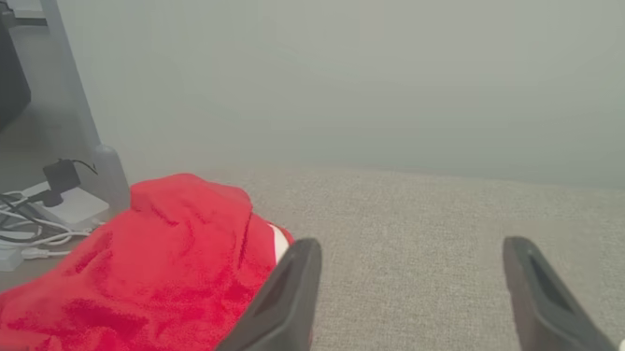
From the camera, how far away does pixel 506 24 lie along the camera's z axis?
23.65 inches

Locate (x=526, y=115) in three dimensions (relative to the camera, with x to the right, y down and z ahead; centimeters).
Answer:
(31.7, -9.3, 64.3)

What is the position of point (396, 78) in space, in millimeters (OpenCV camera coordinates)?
(124, -142, 676)

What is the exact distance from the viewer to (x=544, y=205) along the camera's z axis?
370mm

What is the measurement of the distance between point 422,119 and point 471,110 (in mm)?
75

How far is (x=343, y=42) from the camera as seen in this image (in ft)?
2.214

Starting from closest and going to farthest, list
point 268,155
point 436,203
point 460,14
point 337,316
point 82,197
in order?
point 337,316, point 436,203, point 460,14, point 268,155, point 82,197

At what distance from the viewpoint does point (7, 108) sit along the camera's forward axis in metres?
1.629

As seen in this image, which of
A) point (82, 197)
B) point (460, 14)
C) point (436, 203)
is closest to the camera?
point (436, 203)

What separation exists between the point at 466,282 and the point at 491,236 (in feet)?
0.201

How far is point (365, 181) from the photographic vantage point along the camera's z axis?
43.5 centimetres

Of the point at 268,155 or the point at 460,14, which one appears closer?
the point at 460,14

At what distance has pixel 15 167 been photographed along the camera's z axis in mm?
1358

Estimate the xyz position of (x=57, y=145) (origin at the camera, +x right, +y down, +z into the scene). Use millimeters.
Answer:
(-698, -79, 1464)

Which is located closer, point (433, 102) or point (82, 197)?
point (433, 102)

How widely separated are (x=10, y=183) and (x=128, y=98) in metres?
0.660

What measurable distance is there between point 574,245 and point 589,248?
0.037 feet

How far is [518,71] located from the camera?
0.620 metres

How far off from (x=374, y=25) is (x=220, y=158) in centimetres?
33.5

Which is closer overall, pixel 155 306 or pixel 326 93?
pixel 155 306

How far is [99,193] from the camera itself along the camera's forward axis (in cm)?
114.9

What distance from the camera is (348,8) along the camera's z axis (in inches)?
25.75

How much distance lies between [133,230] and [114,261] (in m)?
0.026
